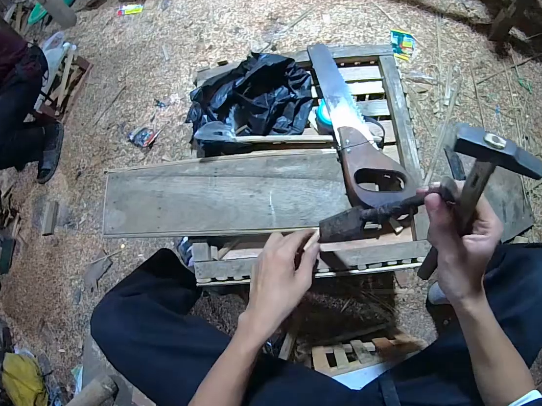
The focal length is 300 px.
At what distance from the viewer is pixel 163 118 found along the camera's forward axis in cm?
101.4

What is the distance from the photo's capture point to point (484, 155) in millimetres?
163

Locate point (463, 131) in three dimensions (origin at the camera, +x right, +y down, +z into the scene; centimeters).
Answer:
(12.5, -5.0, 16.6)

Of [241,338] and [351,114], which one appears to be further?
[351,114]

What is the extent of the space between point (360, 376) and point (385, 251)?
0.827 ft

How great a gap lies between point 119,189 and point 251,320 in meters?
0.350

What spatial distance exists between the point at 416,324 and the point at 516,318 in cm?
51.0

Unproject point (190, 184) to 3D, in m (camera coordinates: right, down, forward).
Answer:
(-0.137, -0.031, 0.501)

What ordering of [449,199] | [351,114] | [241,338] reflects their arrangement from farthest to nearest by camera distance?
[351,114], [241,338], [449,199]

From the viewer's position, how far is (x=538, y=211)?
0.721 m

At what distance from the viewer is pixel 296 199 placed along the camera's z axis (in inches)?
18.49

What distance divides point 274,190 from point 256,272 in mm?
141

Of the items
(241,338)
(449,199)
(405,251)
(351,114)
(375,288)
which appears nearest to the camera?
(449,199)

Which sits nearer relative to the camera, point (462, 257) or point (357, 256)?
point (462, 257)

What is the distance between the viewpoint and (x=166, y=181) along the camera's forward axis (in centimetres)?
50.8

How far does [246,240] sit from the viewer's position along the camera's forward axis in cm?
51.0

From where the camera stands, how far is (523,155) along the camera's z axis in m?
0.149

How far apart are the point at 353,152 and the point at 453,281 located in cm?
26.1

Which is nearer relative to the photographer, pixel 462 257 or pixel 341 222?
pixel 462 257

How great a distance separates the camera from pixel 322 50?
0.511 metres

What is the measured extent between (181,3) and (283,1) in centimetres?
51.4

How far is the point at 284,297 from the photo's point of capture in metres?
0.364

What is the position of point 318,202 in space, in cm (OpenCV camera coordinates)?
(7.3, -0.1, 46.4)
